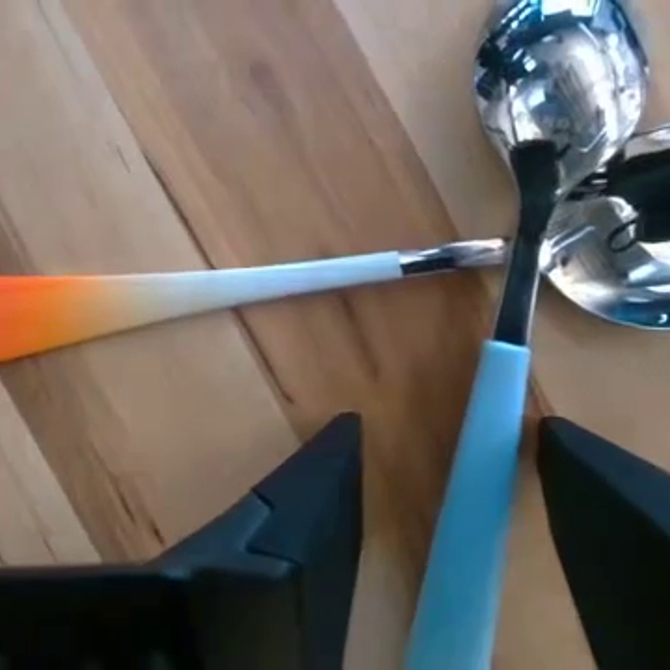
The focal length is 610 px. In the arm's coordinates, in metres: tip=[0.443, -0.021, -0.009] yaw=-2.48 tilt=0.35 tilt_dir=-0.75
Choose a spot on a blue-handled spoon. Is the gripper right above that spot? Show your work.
Blue-handled spoon: pixel (495, 417)
Spot straight below the gripper: (467, 439)
Offset right in the picture ~ 0.004 m
Offset up in the picture ~ 0.006 m
Picture right, in the arm's axes = (cos(yaw), sin(yaw)) = (cos(-2.48), sin(-2.48)) = (-0.789, -0.614)
Picture up, in the arm's axes = (-sin(yaw), cos(yaw)) = (0.614, -0.789)
Move = offset right * picture right + offset up * picture up = 0.004 * (-0.789, -0.614) + 0.006 * (0.614, -0.789) = (0.001, -0.007) m
Goal = tip + move = (0.443, -0.021) + (0.001, -0.007) = (0.444, -0.028) m
Length of the move = sqrt(0.001**2 + (-0.007)**2) = 0.007 m
Lined up (within 0.02 m)? 0.007 < 0.02, so yes
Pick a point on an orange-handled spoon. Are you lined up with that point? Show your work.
Orange-handled spoon: pixel (157, 306)
Spot straight below the gripper: (467, 439)
Offset right in the picture ~ -0.054 m
Offset up in the picture ~ 0.024 m
Picture right, in the arm's axes = (cos(yaw), sin(yaw)) = (cos(-2.48), sin(-2.48)) = (-0.789, -0.614)
Picture up, in the arm's axes = (-sin(yaw), cos(yaw)) = (0.614, -0.789)
Move = offset right * picture right + offset up * picture up = -0.054 * (-0.789, -0.614) + 0.024 * (0.614, -0.789) = (0.057, 0.014) m
Goal = tip + move = (0.443, -0.021) + (0.057, 0.014) = (0.500, -0.007) m
Length of the move = sqrt(0.057**2 + 0.014**2) = 0.059 m
Lined up (within 0.02 m)? 0.059 >= 0.02, so no
